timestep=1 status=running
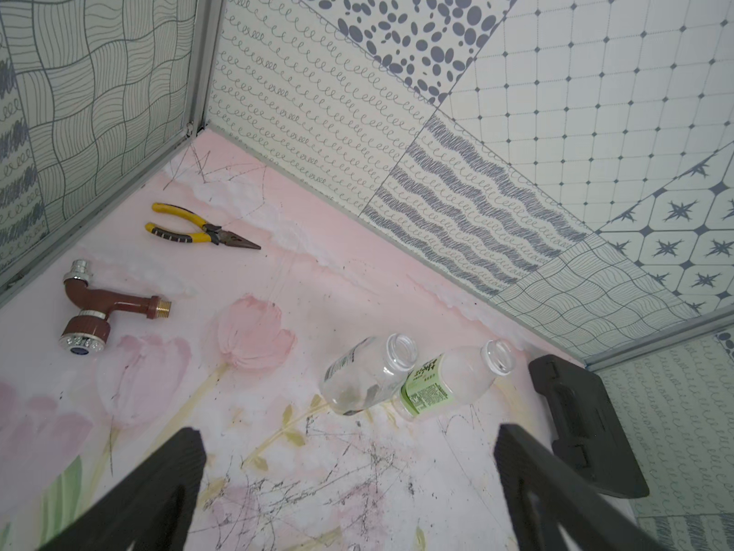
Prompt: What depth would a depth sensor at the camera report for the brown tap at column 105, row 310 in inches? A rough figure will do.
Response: 13 inches

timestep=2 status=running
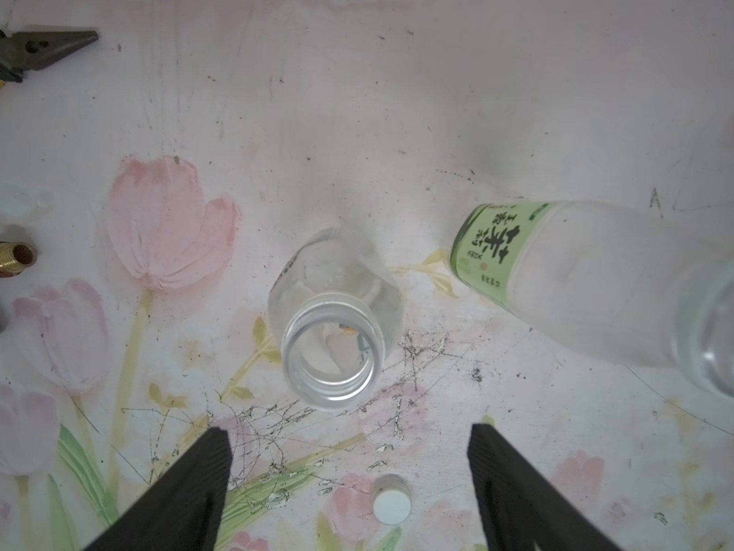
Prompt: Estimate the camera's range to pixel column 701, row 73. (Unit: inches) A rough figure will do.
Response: 10 inches

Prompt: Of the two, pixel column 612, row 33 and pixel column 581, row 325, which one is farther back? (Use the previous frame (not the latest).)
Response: pixel column 581, row 325

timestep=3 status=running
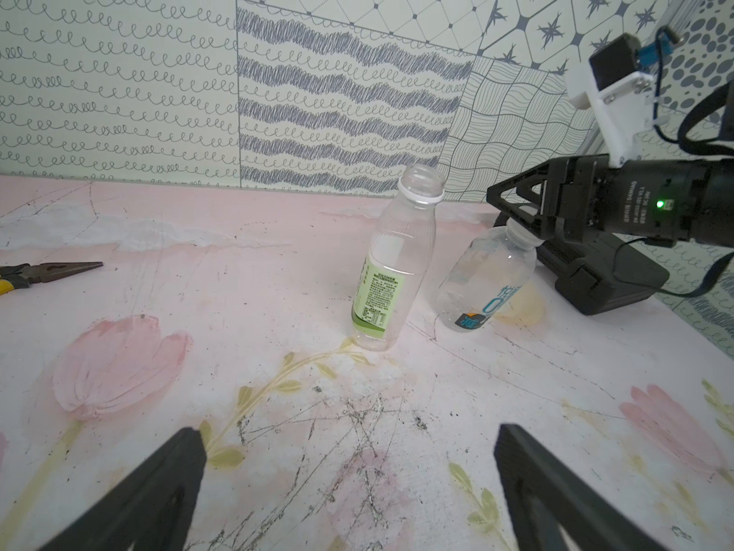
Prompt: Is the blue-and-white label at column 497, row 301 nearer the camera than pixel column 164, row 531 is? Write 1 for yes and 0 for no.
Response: 0

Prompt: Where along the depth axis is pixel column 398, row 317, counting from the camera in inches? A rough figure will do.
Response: 13 inches

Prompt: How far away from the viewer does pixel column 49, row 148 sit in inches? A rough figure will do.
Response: 18 inches

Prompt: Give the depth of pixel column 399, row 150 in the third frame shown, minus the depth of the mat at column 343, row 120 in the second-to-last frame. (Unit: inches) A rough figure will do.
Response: 16 inches

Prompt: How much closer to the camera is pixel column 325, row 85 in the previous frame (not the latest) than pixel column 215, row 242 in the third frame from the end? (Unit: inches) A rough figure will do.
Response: 9 inches

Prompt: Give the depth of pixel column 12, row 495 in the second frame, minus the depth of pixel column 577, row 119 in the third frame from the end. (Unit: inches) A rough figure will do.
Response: -10 inches

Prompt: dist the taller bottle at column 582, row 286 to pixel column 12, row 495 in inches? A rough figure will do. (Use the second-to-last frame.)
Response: 20 inches

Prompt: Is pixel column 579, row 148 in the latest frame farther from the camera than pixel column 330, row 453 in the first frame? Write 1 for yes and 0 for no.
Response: 1

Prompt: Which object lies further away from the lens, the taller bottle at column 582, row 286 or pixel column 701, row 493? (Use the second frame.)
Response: pixel column 701, row 493

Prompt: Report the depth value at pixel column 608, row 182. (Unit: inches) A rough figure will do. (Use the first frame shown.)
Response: 23 inches

